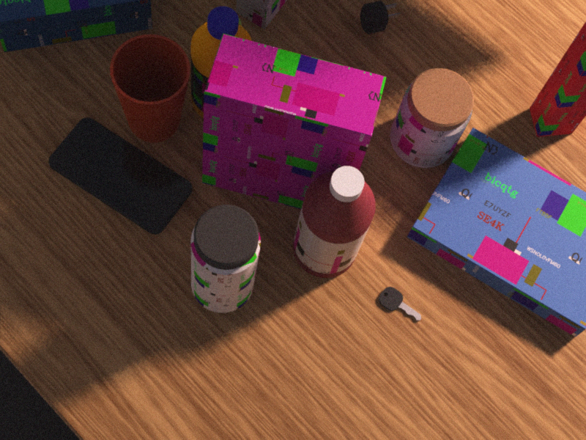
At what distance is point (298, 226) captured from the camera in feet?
3.397

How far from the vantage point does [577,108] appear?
111.0cm

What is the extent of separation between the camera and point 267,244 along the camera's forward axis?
109.5 cm

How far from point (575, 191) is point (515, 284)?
129 mm

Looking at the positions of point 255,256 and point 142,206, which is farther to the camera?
point 142,206

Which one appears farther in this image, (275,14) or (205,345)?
(275,14)

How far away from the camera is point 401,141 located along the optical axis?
1.112 meters

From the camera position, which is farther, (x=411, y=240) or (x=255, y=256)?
(x=411, y=240)

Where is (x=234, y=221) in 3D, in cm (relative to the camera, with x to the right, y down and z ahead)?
(-5.3, 0.2, 94.1)

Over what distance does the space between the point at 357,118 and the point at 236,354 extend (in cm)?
28.1

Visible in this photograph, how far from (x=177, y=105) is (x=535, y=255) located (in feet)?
1.313

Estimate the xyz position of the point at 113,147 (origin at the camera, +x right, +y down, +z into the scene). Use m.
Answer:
(-0.191, -0.078, 1.110)

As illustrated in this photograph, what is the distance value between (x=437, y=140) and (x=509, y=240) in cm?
12.9

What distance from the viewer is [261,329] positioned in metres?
1.061

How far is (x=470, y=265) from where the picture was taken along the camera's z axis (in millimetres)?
1083

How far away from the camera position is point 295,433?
1.026 m

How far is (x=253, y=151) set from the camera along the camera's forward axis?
1.010 meters
